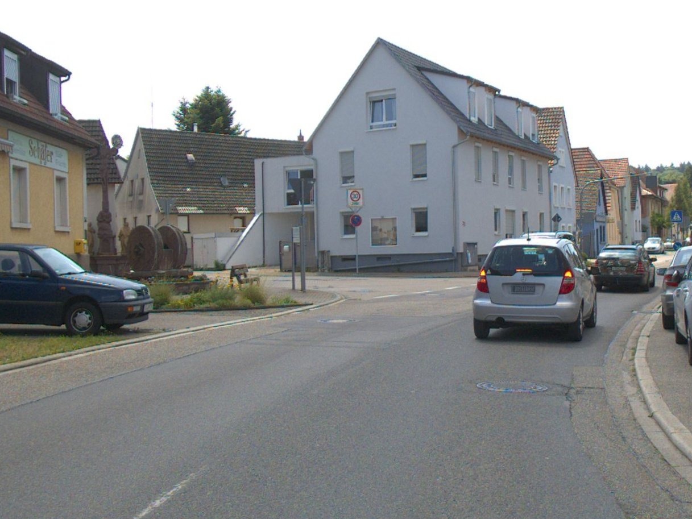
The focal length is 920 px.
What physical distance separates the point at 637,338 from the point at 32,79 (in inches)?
864

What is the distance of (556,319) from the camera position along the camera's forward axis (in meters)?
14.0

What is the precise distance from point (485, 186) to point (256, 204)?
1723cm

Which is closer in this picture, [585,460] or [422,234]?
[585,460]

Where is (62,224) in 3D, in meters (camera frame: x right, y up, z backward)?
(-9.26, 1.09, -30.80)

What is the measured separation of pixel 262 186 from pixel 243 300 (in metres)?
38.2

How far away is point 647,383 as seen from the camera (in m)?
9.92

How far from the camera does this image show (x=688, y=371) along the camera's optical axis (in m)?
10.6

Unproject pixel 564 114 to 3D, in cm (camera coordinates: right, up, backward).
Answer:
(1509, 953, -6245)

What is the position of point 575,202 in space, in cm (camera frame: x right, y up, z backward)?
(1658, 393, -6551)

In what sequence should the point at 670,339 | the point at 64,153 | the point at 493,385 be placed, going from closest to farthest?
the point at 493,385 < the point at 670,339 < the point at 64,153

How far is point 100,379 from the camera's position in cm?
1049

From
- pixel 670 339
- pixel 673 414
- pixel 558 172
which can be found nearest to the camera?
pixel 673 414

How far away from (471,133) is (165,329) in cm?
3042

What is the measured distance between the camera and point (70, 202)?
31067 millimetres

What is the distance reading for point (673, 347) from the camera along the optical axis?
13.1 meters

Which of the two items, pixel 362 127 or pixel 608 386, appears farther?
pixel 362 127

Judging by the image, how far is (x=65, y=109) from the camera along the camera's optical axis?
1302 inches

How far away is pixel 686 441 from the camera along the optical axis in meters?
7.07

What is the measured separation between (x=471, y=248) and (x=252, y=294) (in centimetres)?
2488

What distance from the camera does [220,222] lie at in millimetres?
66467

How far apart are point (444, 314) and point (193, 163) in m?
50.7

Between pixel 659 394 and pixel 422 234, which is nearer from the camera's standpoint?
pixel 659 394
